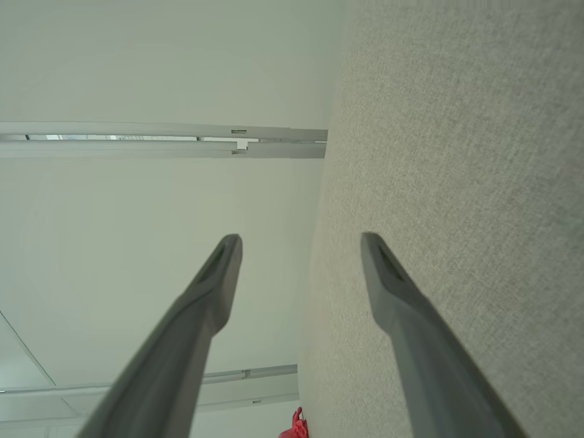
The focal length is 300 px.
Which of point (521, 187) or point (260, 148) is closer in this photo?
point (521, 187)

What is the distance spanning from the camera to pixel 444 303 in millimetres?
167

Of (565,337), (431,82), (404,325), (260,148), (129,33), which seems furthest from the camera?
(260,148)

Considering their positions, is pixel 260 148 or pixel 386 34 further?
pixel 260 148

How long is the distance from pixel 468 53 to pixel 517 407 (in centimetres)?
16.6

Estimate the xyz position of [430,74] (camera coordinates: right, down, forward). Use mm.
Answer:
(83, -87, 180)

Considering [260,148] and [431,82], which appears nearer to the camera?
[431,82]

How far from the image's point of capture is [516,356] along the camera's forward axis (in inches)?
4.95

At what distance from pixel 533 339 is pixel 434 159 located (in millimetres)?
101

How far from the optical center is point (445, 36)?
16.7 cm

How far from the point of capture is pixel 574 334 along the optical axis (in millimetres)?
104

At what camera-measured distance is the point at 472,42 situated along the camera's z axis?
0.483 ft

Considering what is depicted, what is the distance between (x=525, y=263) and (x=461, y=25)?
0.410 feet

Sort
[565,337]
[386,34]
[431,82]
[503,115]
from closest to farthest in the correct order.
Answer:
[565,337] < [503,115] < [431,82] < [386,34]

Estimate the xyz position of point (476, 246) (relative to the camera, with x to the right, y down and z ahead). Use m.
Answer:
(0.089, 0.013, 0.145)

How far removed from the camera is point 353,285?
0.289 m

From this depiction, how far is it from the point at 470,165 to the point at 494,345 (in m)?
0.085

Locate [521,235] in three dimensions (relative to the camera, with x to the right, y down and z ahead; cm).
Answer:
(9.4, 0.7, 12.3)

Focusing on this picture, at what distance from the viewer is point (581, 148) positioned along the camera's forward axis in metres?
0.101

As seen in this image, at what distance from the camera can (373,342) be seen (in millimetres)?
244

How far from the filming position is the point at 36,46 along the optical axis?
50.2 centimetres

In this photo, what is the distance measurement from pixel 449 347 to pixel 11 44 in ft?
2.474

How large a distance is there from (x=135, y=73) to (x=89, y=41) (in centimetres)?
8.7
